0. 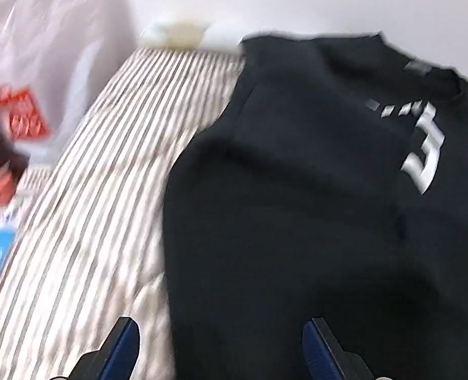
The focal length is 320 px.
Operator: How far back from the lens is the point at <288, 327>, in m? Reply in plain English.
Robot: Maybe 0.151 meters.
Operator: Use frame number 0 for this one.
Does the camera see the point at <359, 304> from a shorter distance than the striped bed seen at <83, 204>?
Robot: yes
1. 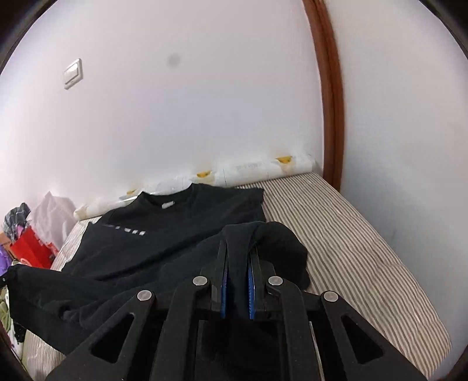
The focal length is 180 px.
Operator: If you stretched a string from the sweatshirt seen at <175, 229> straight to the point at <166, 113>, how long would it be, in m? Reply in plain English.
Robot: I'd say 0.316 meters.
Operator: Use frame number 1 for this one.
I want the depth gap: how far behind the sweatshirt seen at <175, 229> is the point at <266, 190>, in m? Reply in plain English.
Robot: Depth difference is 0.115 meters.
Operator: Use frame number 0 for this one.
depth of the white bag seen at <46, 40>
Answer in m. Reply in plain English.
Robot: Around 0.326 meters.
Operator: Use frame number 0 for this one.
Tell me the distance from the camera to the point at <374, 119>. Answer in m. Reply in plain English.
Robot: It's roughly 0.293 meters from the lens.
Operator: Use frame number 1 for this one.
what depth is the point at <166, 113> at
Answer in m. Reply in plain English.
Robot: Close to 0.437 meters.
